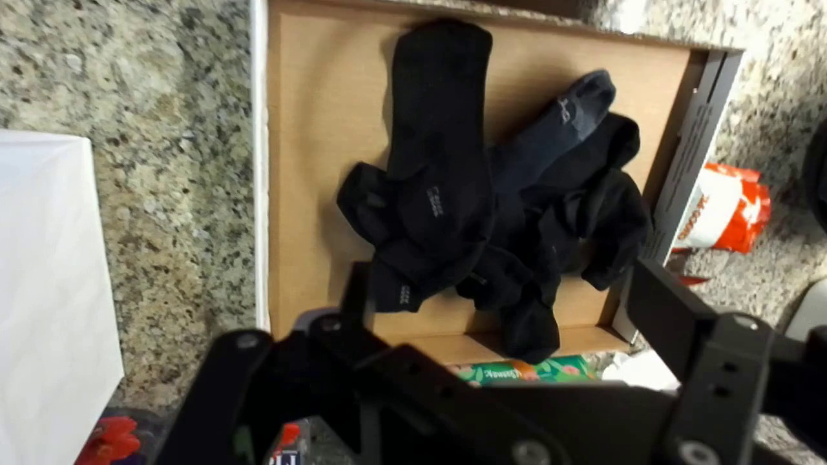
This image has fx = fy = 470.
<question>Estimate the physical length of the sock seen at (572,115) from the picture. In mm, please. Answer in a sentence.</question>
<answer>Based on the photo, the length of the sock seen at (572,115) is estimated at 130 mm.</answer>
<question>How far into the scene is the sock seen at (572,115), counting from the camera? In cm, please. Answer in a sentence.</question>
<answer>The distance from the camera to the sock seen at (572,115) is 40.0 cm.</answer>
